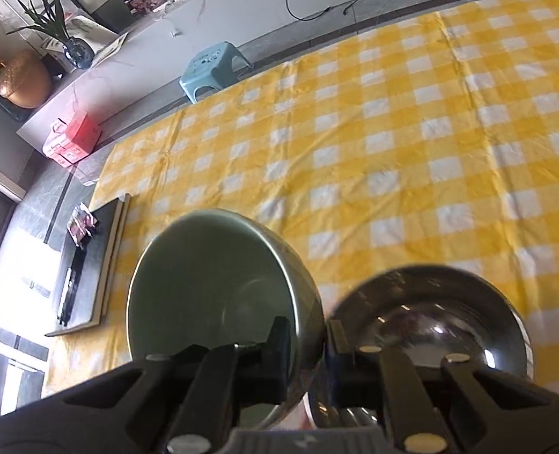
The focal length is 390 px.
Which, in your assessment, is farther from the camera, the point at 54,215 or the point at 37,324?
the point at 54,215

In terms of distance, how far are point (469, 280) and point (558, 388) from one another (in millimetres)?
123

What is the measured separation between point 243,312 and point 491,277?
0.210 m

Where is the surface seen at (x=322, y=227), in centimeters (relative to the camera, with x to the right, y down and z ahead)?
(4.2, 0.0, 38.7)

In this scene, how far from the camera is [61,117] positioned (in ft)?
6.371

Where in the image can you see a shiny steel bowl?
(433,318)

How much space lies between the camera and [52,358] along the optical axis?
514mm

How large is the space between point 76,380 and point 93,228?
0.227 m

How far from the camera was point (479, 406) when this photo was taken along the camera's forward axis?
0.062 meters

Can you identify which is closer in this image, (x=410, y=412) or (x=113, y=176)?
(x=410, y=412)

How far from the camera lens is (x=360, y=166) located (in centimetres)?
40.2

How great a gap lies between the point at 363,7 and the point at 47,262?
1695mm

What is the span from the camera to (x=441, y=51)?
1.399ft

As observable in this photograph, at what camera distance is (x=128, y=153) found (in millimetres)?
694

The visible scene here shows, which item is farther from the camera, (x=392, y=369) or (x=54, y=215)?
(x=54, y=215)

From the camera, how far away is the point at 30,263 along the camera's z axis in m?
1.716

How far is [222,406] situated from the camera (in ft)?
0.224

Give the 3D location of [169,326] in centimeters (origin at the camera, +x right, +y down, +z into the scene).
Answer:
(-4.8, 4.2, 16.4)
